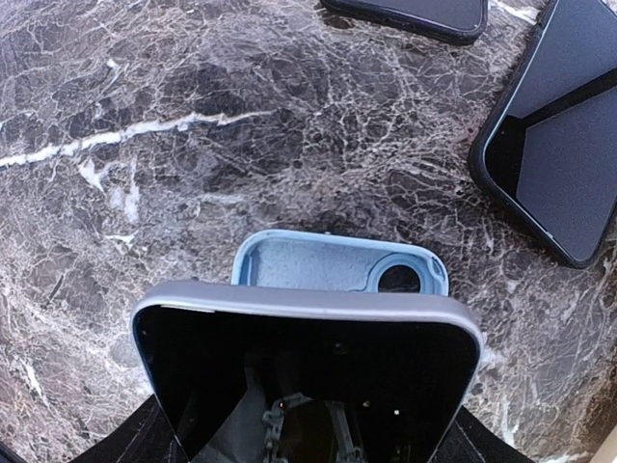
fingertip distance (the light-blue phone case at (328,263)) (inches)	1.9
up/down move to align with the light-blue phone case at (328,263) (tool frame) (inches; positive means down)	-1.0
